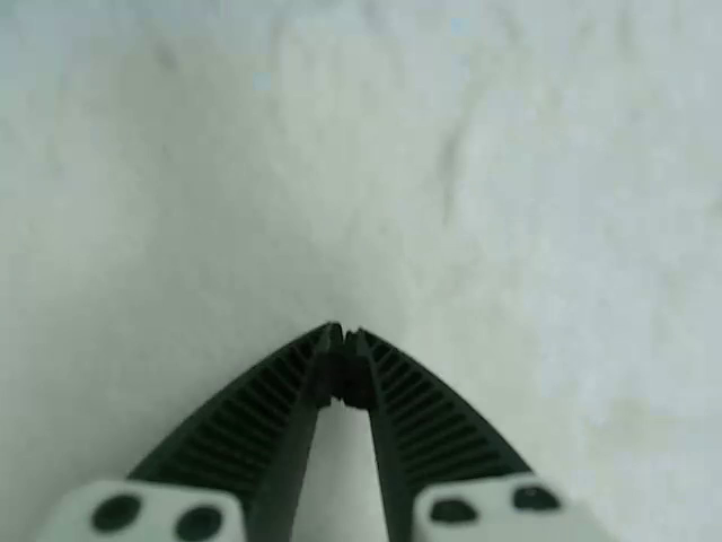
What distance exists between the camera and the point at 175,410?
0.146m

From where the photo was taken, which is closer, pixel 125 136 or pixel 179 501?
pixel 179 501

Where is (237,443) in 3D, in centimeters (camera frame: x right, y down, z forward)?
(-2.1, 3.2, 9.0)

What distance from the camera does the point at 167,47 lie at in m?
0.155

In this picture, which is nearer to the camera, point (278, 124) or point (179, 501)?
point (179, 501)

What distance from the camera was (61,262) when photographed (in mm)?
151

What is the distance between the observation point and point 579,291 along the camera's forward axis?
138 millimetres

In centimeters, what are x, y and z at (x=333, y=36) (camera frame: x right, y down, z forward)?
(-0.6, -6.7, 15.1)

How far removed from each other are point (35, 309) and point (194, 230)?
0.172 feet

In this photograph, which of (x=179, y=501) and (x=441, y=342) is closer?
(x=179, y=501)

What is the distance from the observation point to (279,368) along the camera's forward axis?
0.115 meters

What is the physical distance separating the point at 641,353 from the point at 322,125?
10.7 cm

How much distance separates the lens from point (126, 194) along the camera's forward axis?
0.152m

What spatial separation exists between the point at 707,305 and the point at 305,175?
0.374 ft

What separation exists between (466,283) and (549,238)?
0.084ft

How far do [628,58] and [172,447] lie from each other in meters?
0.149

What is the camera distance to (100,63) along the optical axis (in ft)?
0.513

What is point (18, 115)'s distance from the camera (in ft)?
0.511

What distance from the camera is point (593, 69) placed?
0.143m

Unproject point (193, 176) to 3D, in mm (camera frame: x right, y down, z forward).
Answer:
(-47, -25, 151)

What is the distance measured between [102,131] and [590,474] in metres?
0.167
